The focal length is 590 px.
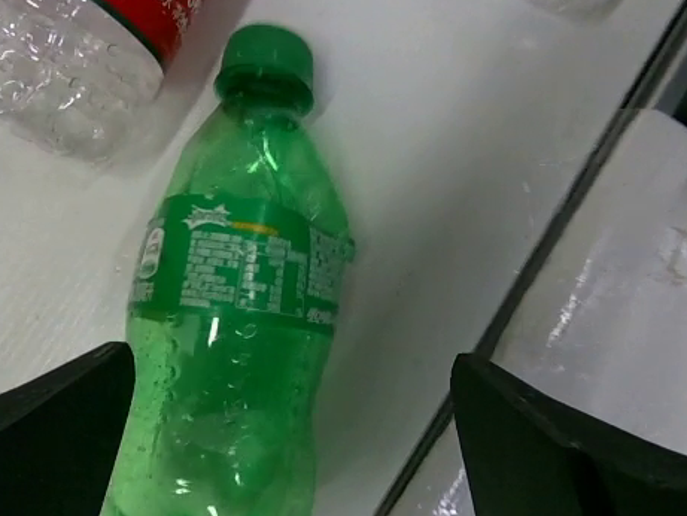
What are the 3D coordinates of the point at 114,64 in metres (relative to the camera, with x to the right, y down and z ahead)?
(-0.069, -0.058, 0.176)

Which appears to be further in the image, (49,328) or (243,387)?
(49,328)

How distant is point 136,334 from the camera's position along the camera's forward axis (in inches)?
6.16

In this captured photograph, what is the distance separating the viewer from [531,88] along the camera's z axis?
0.225m

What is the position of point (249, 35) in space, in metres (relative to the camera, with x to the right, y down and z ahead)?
(-0.031, -0.072, 0.193)

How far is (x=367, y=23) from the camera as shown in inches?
8.76

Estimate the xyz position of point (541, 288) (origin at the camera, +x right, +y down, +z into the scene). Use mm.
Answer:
(70, 11, 212)

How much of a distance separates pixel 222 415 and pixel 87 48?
0.114 meters

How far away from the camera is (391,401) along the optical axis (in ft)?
0.672

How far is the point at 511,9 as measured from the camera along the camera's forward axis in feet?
0.750

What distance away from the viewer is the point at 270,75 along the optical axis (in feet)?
0.615

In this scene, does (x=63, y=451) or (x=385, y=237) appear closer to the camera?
(x=63, y=451)

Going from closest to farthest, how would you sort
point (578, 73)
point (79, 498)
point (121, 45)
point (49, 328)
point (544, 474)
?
point (544, 474)
point (79, 498)
point (121, 45)
point (49, 328)
point (578, 73)

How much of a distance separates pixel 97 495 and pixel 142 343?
43 mm

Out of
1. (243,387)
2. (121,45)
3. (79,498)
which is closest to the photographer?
(79,498)

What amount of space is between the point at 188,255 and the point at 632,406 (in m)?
0.163

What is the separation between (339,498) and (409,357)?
0.055 meters

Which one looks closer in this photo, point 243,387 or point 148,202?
point 243,387

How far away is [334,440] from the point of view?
0.201m

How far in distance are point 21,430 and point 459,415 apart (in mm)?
95

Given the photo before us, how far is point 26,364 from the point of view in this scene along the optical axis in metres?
0.195

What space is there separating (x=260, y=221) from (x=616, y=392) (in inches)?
5.60

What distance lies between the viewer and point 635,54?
231 millimetres
